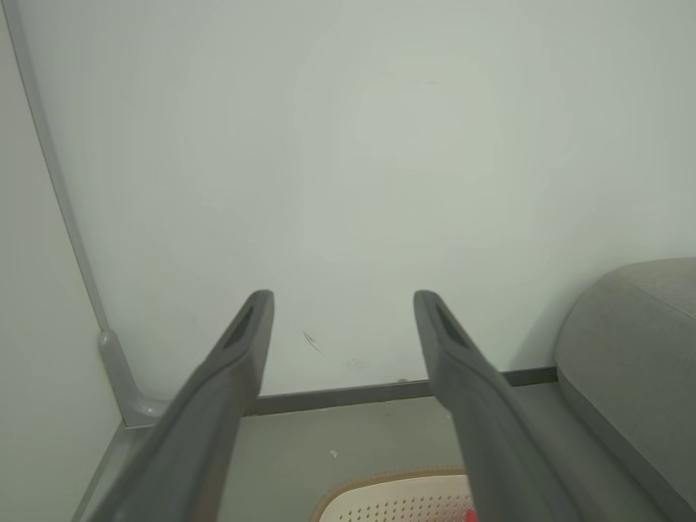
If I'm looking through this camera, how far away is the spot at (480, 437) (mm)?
66
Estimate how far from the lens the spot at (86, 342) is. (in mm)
534
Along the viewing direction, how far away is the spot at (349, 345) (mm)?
702
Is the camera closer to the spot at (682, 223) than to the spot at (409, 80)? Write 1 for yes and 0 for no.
0
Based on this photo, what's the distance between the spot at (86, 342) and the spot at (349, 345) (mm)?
437
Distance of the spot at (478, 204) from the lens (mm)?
606
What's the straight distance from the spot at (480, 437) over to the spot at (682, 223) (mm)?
892
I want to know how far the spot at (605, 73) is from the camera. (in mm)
529
